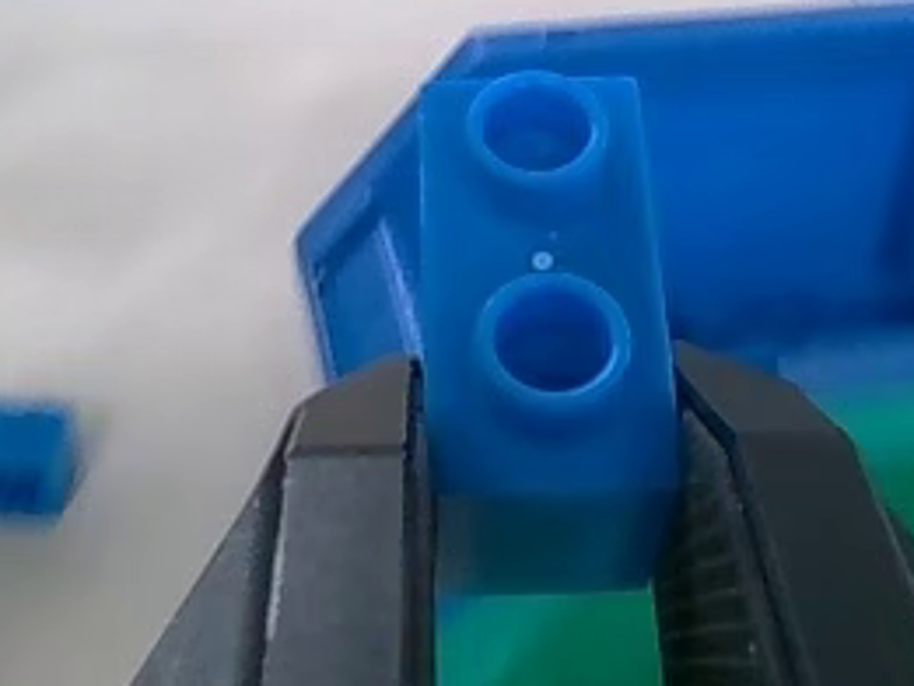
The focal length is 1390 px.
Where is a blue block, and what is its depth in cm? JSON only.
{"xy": [548, 390], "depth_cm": 9.2}
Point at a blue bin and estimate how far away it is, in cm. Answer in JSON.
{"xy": [908, 190], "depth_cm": 31.8}
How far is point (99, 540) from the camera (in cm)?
27.9
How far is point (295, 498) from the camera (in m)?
0.075
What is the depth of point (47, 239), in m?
0.359
